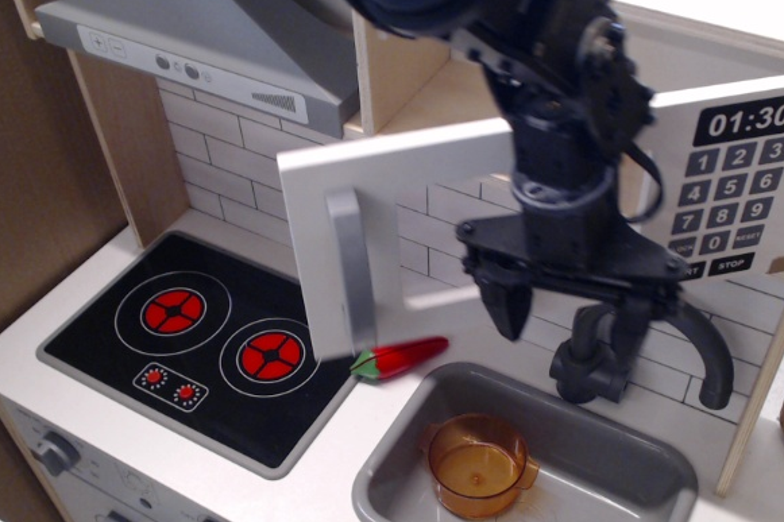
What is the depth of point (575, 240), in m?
0.336
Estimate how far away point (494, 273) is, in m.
0.378
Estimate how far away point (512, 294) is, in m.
0.393
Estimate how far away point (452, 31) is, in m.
0.209
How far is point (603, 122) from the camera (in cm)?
28.6
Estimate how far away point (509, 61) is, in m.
0.239
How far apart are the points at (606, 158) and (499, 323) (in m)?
0.127
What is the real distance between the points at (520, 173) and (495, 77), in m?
0.043
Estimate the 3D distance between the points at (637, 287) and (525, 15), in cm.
14.9
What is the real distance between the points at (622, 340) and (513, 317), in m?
0.056
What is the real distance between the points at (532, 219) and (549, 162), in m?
0.036
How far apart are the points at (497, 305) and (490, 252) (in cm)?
2.8
